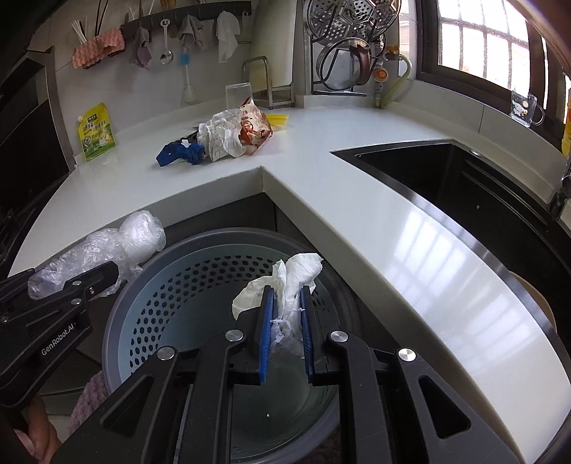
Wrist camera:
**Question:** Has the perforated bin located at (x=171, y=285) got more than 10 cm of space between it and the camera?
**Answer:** yes

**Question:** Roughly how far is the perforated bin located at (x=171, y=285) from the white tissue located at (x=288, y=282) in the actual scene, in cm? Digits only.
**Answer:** 20.6

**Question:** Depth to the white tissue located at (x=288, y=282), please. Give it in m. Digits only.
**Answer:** 0.124

